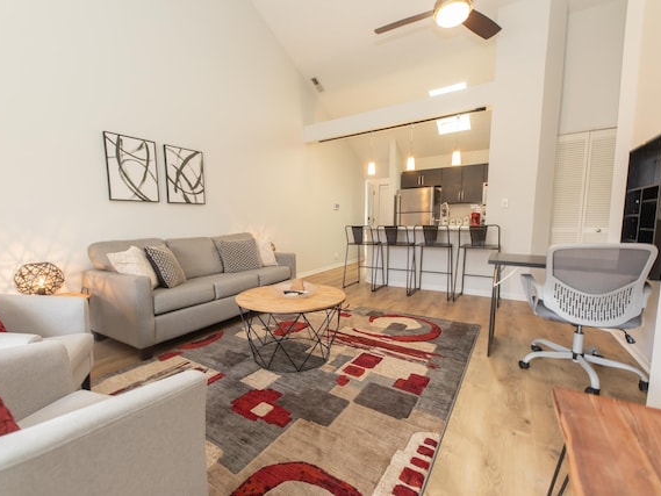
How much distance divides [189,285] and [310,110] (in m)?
3.97

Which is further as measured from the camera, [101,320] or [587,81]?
[587,81]

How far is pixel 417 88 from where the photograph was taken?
495 cm

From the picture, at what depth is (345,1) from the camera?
3.79m

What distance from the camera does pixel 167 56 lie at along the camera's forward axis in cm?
310

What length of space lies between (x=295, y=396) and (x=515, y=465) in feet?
3.53

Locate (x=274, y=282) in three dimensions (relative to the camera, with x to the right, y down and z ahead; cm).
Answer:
(-65, 40, 340)

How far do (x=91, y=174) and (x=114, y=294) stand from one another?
1181mm

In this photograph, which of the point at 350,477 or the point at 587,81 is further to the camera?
the point at 587,81

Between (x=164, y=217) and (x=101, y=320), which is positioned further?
(x=164, y=217)

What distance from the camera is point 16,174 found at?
219cm

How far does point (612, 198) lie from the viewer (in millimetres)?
2701

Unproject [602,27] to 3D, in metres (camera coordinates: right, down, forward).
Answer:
(3.17, -2.58, 3.57)

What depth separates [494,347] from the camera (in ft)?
7.97

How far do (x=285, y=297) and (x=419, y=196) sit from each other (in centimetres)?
509

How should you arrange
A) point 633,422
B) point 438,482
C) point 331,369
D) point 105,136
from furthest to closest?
point 105,136, point 331,369, point 438,482, point 633,422

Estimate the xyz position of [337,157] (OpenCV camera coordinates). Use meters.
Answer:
(0.14, -1.91, 6.27)

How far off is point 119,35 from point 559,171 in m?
5.19

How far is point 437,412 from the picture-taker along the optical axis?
1600mm

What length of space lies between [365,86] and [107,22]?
3677 millimetres

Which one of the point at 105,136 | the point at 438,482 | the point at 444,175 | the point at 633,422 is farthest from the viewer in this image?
the point at 444,175

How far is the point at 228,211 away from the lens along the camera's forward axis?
12.8 feet

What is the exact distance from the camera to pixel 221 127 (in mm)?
3731
